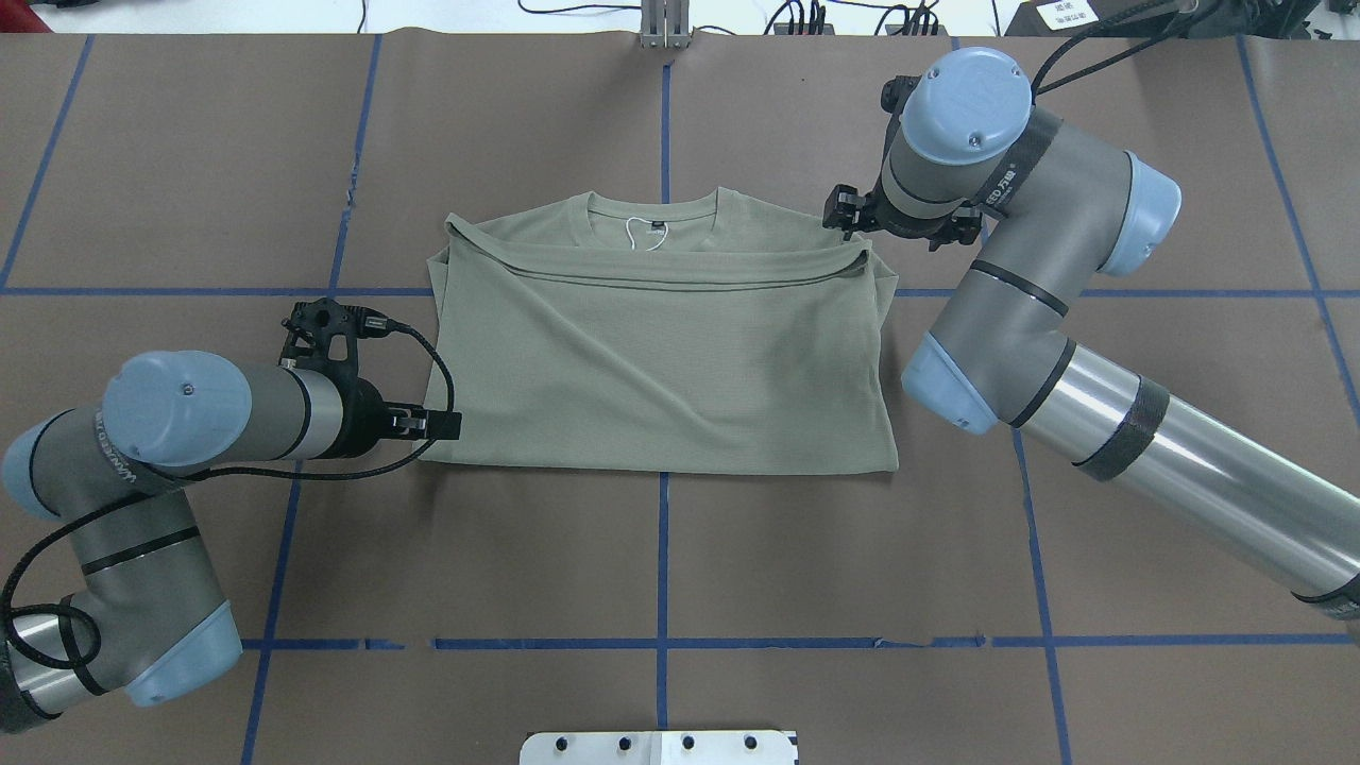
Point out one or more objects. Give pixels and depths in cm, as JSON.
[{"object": "aluminium clamp post", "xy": [664, 22], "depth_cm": 99.0}]
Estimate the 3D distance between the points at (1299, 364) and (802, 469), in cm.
60.8
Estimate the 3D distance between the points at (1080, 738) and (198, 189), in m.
1.187
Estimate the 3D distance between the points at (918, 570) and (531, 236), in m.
0.593
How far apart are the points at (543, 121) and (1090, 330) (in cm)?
73.7
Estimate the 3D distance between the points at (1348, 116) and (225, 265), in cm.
147.5
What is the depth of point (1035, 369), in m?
0.514
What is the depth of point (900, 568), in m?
0.789
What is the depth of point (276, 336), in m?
0.871
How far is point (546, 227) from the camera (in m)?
0.922
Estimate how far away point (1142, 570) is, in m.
0.791
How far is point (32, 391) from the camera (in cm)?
84.3
